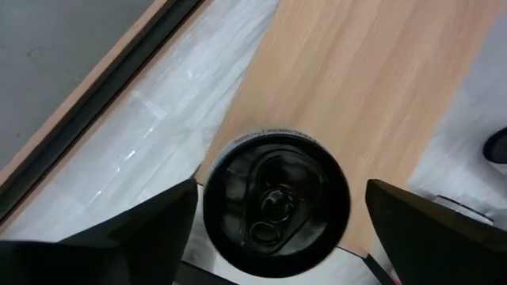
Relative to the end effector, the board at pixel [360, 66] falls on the right.
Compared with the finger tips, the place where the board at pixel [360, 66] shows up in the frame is higher.
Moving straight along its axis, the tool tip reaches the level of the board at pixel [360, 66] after 15.9cm.
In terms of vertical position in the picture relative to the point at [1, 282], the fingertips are further up.
